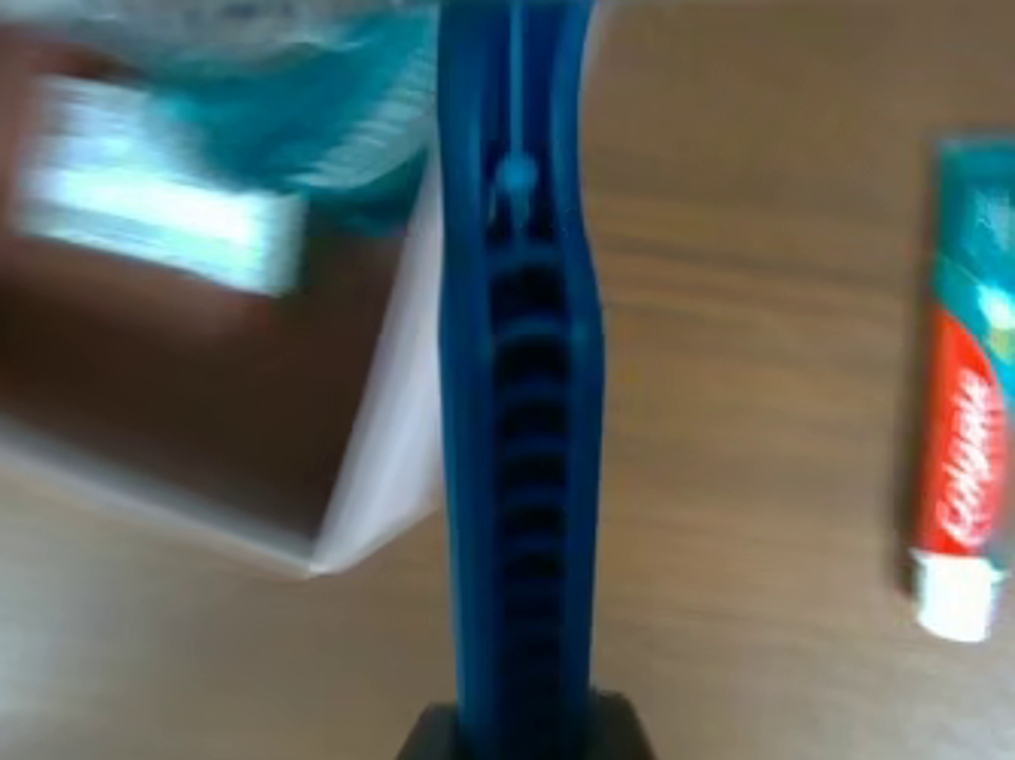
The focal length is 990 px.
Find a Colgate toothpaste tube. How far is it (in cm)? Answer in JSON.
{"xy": [1001, 171], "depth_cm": 29.2}
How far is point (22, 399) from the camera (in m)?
0.31
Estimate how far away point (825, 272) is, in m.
0.31
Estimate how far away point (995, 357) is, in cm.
28.5
